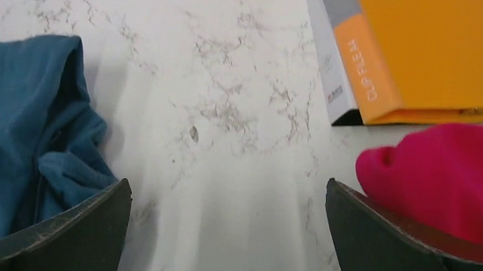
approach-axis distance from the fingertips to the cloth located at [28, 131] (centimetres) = 4.8
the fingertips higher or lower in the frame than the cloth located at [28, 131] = lower
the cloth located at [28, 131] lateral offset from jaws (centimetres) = left by 11.2
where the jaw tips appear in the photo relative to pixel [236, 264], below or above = above
